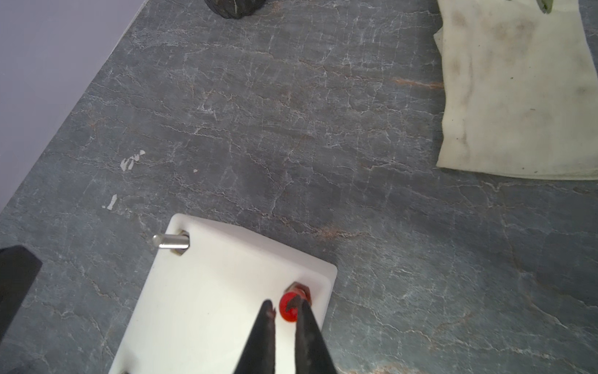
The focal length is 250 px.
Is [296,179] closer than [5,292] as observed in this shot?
No

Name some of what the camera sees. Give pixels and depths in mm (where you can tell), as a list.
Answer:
- red screw protection sleeve (286, 310)
- cream glove (514, 78): 234 mm

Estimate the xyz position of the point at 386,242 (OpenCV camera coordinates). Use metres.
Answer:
(0.079, 0.047, 0.234)

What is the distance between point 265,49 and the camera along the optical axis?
1.003ft

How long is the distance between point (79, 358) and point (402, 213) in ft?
1.22

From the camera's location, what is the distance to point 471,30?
0.23 m

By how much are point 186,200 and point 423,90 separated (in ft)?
0.93

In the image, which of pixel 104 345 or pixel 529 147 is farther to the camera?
pixel 104 345

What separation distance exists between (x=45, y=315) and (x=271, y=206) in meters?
0.30

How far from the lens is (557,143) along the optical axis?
222 millimetres

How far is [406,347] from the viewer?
8.46 inches

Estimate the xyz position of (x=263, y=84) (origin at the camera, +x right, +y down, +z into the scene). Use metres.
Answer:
(-0.045, -0.118, 0.295)

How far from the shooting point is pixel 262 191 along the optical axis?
266 millimetres

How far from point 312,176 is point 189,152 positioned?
0.510ft

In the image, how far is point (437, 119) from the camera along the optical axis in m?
0.25

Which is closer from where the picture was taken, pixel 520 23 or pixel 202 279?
pixel 202 279

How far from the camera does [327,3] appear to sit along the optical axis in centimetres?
30.5

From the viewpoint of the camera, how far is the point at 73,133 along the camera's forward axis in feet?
1.10
